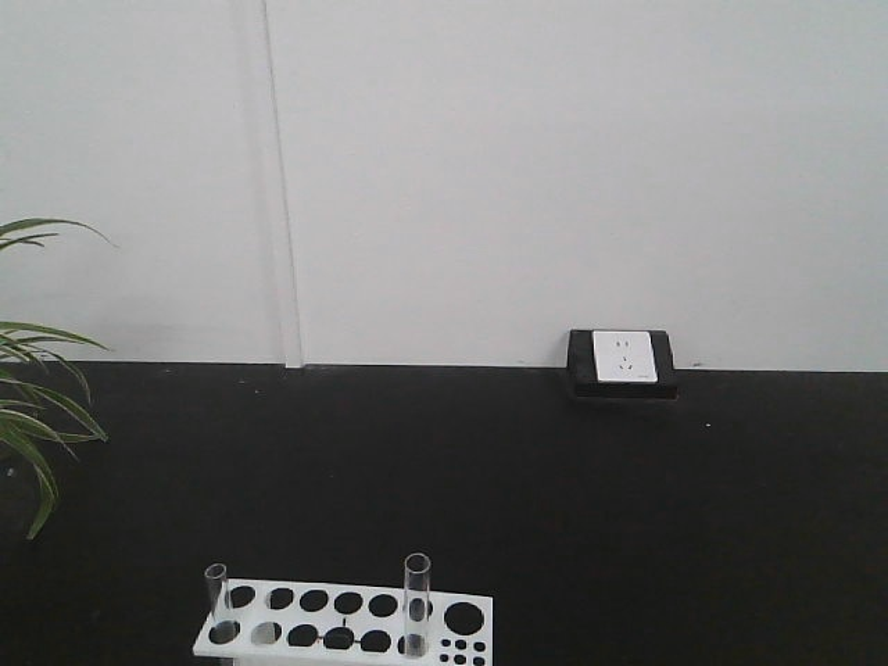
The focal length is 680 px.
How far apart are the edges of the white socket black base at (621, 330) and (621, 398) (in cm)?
10.4
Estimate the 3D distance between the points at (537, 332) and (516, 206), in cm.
20.3
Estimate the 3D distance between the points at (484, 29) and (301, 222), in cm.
36.5
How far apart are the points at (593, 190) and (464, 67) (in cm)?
24.6
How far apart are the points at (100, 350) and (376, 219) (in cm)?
50.7
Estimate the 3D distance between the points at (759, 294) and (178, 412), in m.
0.876
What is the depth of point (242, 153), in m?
0.960
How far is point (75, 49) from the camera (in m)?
0.906
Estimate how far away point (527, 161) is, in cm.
94.8
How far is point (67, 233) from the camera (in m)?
1.018
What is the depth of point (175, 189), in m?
0.990
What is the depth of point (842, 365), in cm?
106.0
